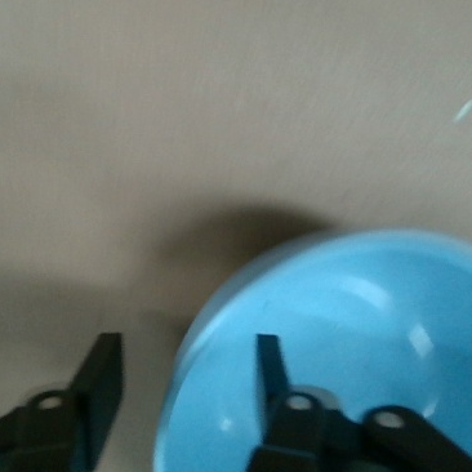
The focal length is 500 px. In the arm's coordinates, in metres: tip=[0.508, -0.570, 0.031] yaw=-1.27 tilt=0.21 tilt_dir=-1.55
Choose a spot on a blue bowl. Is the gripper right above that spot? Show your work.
Blue bowl: pixel (410, 319)
Where the gripper would land: (176, 346)
Gap right in the picture ~ 0.087 m
Gap up in the picture ~ 0.008 m
Picture right, in the arm's axes = (cos(yaw), sin(yaw)) = (cos(-1.27), sin(-1.27)) = (0.296, -0.955)
Picture up, in the arm's axes = (-sin(yaw), cos(yaw)) = (0.955, 0.296)
Move = gap right * picture right + gap up * picture up = 0.087 * (0.296, -0.955) + 0.008 * (0.955, 0.296) = (0.033, -0.081) m
Goal = tip + move = (0.508, -0.570) + (0.033, -0.081) = (0.541, -0.651) m
Distance to move = sqrt(0.033**2 + (-0.081)**2) = 0.087 m
Lined up (within 0.02 m)? 0.087 >= 0.02, so no
